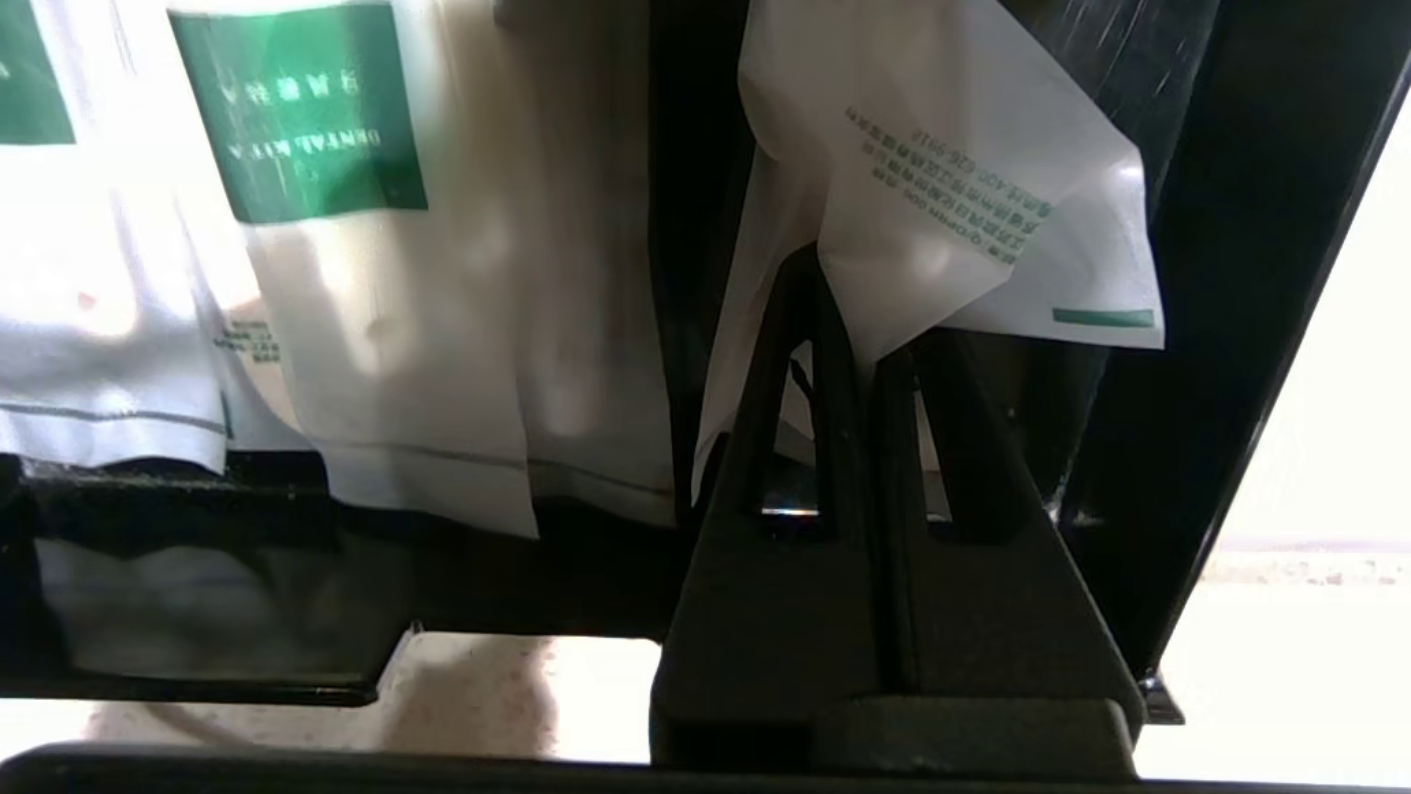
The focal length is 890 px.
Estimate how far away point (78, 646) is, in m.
0.134
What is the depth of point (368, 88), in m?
0.116
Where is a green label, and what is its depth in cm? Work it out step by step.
Pixel: (294, 73)
Opposite edges: (289, 12), (307, 218)
Size in the image = √((307 - 289)² + (218 - 12)²) = 207 px
Physical size ≈ 2.7 cm
Distance from the camera = focal length · physical size / size in the image = 890 · 2.7 / 207 = 11.6 cm
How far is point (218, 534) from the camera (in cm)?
15.5
